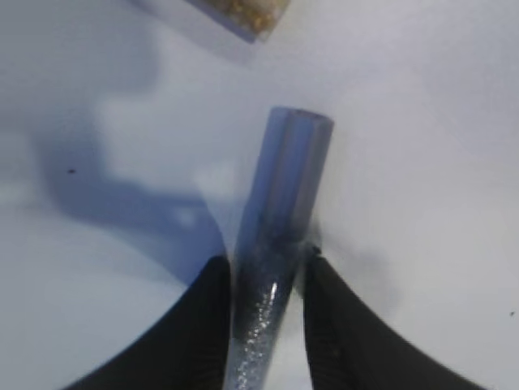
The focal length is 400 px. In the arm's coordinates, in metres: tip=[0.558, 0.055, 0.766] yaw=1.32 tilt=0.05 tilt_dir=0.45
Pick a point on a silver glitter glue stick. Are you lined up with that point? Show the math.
Silver glitter glue stick: pixel (280, 236)
Going straight down, the gripper lands at: (267, 286)
Gap right in the image ~ 0.002 m
Gap up in the image ~ 0.024 m
Image right, in the arm's axes = (cos(yaw), sin(yaw)) = (cos(1.32), sin(1.32)) = (0.248, 0.969)
Image up, in the arm's axes = (-sin(yaw), cos(yaw)) = (-0.969, 0.248)
Move = gap right * image right + gap up * image up = 0.002 * (0.248, 0.969) + 0.024 * (-0.969, 0.248) = (-0.023, 0.008) m
Goal = tip + move = (0.558, 0.055) + (-0.023, 0.008) = (0.535, 0.063) m
Length of the move = sqrt((-0.023)**2 + 0.008**2) = 0.024 m
Lined up (within 0.02 m)? 0.024 >= 0.02, so no
